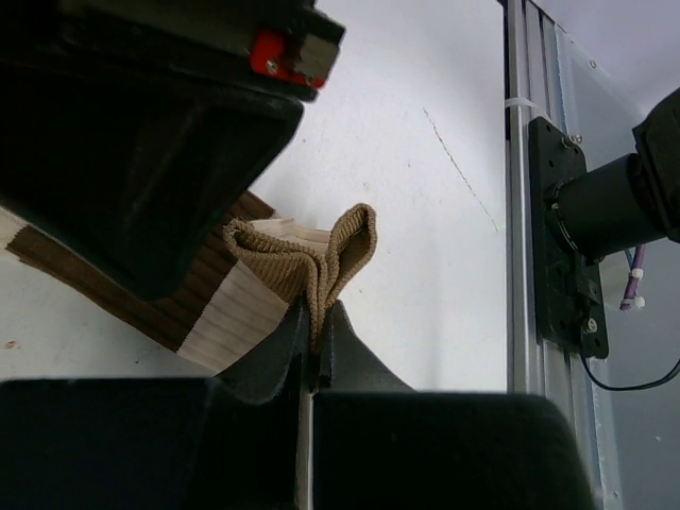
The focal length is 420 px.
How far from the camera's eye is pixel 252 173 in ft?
0.344

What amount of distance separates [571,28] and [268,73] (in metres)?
0.550

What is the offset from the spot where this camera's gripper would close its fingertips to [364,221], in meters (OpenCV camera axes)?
(0.016, -0.031, 0.002)

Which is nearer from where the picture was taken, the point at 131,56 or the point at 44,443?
the point at 44,443

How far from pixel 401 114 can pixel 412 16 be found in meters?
0.107

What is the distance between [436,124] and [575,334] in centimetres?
17.3

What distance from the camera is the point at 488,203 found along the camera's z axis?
29.5 centimetres

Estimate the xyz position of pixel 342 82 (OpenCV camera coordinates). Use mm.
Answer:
(3, -107, 254)

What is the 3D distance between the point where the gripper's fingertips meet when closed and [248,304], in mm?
41

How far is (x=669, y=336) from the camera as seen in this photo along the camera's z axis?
1.233 feet

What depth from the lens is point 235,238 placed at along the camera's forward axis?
0.149m

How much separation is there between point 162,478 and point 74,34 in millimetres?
57

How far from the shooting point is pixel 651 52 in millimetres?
486

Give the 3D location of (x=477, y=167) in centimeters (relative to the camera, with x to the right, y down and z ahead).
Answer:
(10.2, -6.6, 30.3)

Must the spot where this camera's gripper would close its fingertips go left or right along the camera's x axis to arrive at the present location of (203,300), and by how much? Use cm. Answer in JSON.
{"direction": "left", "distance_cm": 4.7}

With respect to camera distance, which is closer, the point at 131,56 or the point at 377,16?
the point at 131,56

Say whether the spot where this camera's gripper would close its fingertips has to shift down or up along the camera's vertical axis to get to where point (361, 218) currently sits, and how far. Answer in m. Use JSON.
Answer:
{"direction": "up", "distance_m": 0.032}

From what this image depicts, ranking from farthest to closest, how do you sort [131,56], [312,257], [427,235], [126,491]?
[427,235], [312,257], [131,56], [126,491]

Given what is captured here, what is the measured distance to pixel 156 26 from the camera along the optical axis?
0.059 meters

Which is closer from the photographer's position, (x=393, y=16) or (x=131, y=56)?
(x=131, y=56)

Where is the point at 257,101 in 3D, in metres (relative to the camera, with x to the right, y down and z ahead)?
(-0.016, -0.031, 0.081)

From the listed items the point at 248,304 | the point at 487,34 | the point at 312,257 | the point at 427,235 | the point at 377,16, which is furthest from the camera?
the point at 487,34

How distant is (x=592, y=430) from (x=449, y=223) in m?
0.165

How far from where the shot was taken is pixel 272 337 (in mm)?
105

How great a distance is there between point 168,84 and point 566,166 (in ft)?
1.193

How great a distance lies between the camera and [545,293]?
0.908ft

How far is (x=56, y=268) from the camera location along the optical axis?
0.465 ft
